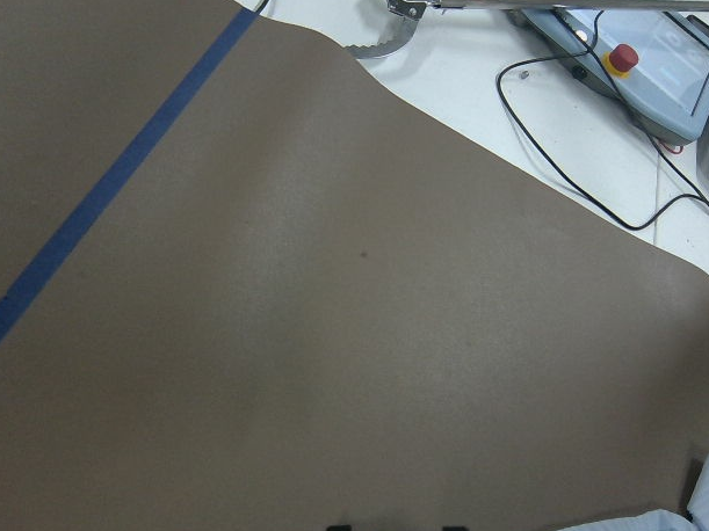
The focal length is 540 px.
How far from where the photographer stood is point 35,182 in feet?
0.77

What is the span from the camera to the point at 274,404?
0.23 m

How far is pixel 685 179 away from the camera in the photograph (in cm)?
59.0

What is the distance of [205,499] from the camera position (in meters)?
0.21

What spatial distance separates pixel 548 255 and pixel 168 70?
0.24 metres

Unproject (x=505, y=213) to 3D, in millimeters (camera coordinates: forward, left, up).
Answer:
(329, -92, 32)

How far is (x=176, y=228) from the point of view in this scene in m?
0.25

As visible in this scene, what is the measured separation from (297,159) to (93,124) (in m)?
0.10

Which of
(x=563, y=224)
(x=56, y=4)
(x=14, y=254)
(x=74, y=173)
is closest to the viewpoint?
(x=14, y=254)

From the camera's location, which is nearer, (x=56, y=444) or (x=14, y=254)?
(x=56, y=444)

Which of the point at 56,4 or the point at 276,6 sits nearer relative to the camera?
the point at 56,4

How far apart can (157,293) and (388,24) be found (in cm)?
40.6

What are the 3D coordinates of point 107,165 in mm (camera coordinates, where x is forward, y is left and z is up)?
(249, 113, 46)

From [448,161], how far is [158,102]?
16.8cm

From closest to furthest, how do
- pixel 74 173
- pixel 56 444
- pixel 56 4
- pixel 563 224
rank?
pixel 56 444 < pixel 74 173 < pixel 56 4 < pixel 563 224

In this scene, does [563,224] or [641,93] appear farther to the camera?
[641,93]

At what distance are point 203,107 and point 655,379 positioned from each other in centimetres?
29.9

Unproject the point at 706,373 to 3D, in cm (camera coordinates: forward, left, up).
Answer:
(33.4, -22.0, -6.8)

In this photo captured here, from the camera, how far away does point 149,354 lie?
0.725 feet

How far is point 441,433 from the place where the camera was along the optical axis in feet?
0.83

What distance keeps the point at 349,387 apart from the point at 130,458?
0.09m

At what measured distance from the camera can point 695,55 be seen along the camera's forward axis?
0.68 m

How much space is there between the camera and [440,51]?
541mm
